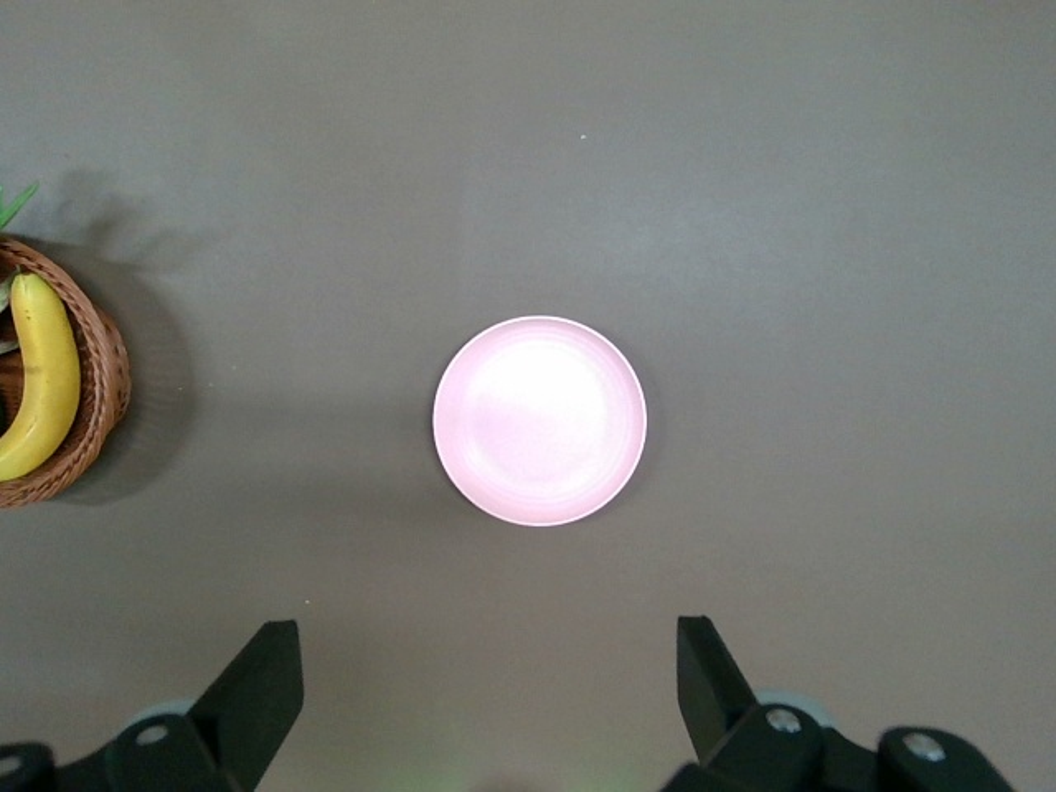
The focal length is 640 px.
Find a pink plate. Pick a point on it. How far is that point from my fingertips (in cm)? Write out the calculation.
Where the fingertips would meet: pixel (489, 631), depth: about 16.4 cm
Pink plate: pixel (540, 403), depth: about 60.3 cm
Ahead = object depth - fingertip depth = 60.3 - 16.4 = 43.9 cm
Right of the fingertips: about 1.9 cm
Down from the fingertips: about -5.5 cm
Total distance = sqrt(ahead^2 + right^2 + down^2) = sqrt(43.9^2 + 1.9^2 + (-5.5)^2) = 44.3 cm
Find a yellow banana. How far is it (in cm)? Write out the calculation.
Location: (38, 429)
Edges: (36, 468), (49, 284)
Apparent size = sqrt((49 - 36)^2 + (468 - 284)^2) = 184 px
Physical size: about 16.8 cm
Depth = focal length * physical size / apparent size = 640 * 16.8 / 184 = 58.4 cm
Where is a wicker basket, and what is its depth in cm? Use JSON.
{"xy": [101, 347], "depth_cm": 54.4}
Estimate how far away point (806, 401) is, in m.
0.600
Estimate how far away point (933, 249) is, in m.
0.577
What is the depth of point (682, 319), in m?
0.594
